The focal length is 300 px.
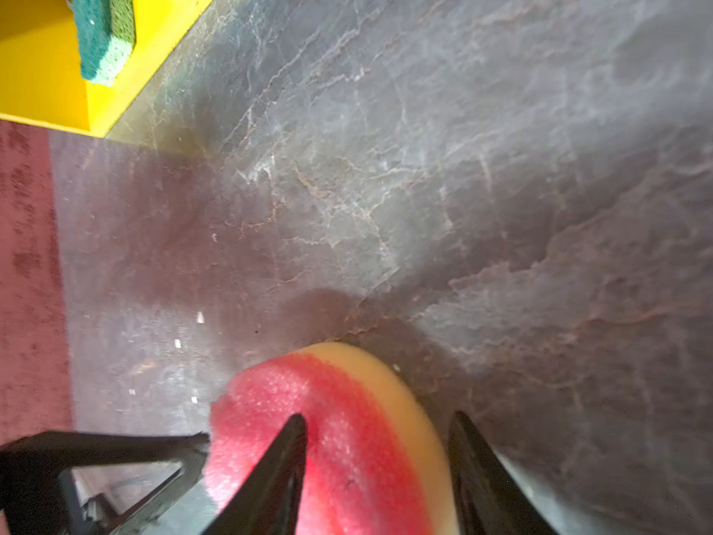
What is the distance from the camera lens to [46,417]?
0.576m

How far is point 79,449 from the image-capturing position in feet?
0.477

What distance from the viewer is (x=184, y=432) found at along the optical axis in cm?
25.6

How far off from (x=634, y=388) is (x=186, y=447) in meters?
0.183

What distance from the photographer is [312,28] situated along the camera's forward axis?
0.434ft

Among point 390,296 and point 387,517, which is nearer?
point 387,517

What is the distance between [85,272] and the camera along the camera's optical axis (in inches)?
17.26

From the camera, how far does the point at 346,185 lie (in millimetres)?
127

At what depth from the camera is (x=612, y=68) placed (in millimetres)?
69

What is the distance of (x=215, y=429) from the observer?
0.130 m

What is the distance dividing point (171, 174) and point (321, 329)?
181mm

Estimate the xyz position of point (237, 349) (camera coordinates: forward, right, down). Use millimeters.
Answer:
(193, -73, 48)

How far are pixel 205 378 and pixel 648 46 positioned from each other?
0.879 ft

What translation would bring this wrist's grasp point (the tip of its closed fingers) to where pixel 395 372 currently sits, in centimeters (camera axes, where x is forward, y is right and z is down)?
(2.3, 1.1, -1.0)

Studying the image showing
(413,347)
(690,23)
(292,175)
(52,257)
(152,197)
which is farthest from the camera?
(52,257)

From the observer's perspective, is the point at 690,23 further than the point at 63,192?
No

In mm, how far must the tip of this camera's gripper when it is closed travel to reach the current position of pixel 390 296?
44

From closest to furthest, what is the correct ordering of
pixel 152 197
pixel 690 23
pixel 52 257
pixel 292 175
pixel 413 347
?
pixel 690 23 < pixel 413 347 < pixel 292 175 < pixel 152 197 < pixel 52 257

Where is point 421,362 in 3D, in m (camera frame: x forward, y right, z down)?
(0.110, 0.024, 0.032)

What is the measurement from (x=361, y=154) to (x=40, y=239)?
73.2 centimetres

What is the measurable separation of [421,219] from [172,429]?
11.21 inches

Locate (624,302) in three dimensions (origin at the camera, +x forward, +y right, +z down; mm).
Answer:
(72, 68, 8)

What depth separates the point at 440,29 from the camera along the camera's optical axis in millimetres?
96

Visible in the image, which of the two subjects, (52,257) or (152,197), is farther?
(52,257)

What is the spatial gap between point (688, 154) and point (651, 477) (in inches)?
2.87

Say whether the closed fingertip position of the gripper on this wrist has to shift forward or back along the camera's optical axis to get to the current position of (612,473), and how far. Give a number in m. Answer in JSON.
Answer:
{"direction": "back", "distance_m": 0.019}

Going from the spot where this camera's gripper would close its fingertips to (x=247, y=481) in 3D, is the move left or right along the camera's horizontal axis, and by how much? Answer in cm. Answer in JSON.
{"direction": "left", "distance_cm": 2.9}
